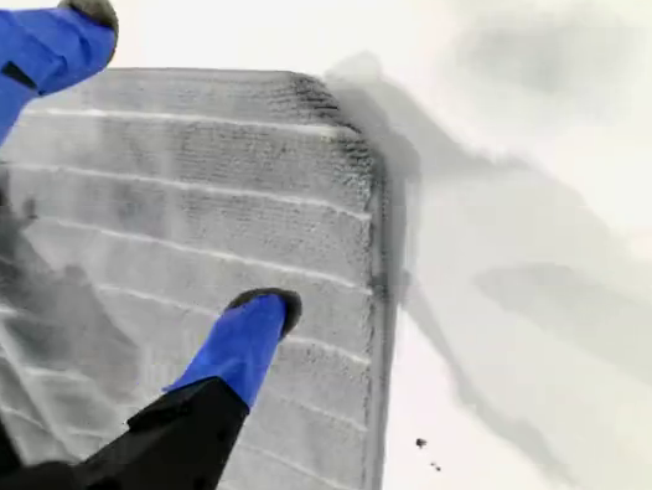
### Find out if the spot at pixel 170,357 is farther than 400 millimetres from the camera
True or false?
False.

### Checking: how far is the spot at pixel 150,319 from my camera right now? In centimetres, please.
Approximately 24.0 centimetres.

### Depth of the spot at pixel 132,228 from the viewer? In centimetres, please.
Around 23.6 centimetres.

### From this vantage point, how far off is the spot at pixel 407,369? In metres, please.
The camera is 0.179 metres from the spot at pixel 407,369.

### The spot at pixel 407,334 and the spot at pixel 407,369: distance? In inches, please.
0.5 inches

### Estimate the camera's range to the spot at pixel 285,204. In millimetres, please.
Approximately 190 millimetres.

